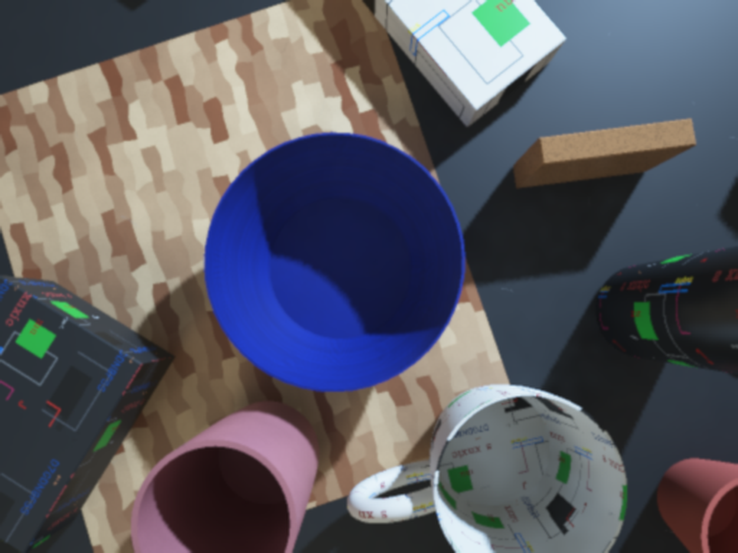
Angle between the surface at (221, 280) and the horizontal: 69°
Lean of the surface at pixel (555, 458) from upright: 10°
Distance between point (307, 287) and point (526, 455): 0.16 metres
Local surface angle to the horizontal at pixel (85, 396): 0°
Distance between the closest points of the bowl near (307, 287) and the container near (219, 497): 0.02 metres
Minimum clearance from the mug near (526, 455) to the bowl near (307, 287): 0.03 metres
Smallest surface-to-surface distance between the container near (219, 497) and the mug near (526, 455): 0.02 metres
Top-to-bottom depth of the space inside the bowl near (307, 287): 0.05 metres
